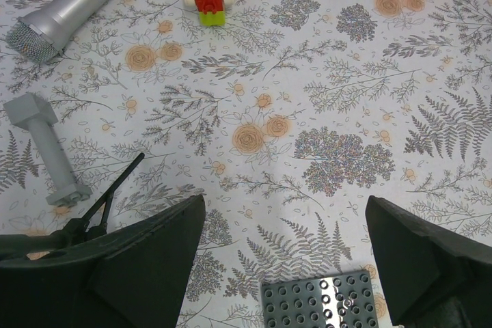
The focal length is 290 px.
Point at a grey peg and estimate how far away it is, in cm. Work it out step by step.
Pixel: (29, 109)
Opposite edges: (21, 96), (73, 205)
Apparent span = √((73 − 21)² + (205 − 96)²) = 121 px
Physical span ≈ 13.9 cm
Distance from the camera = focal length × physical span / apparent span = 290 × 13.9 / 121 = 33.3 cm
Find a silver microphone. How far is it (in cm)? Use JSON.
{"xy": [39, 34], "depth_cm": 34.2}
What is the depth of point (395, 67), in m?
0.410
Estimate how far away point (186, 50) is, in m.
0.395
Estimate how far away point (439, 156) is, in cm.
38.7
